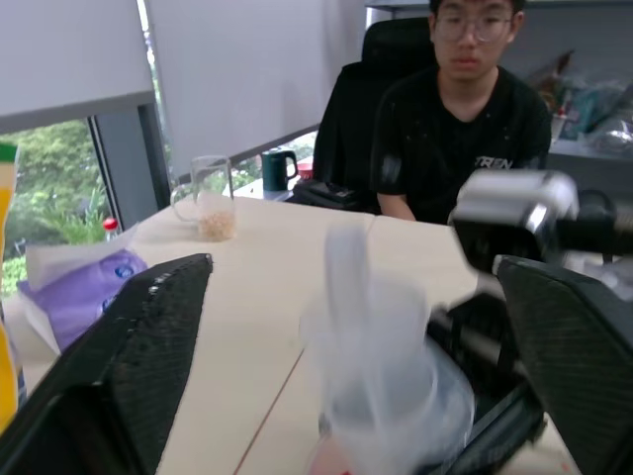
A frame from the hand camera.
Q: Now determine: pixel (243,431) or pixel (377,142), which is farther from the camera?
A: pixel (377,142)
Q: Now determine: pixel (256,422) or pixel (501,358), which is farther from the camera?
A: pixel (256,422)
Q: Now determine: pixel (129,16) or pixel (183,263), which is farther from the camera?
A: pixel (129,16)
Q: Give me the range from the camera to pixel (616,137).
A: 124.9 centimeters
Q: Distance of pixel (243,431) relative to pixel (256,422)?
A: 1.3 centimeters
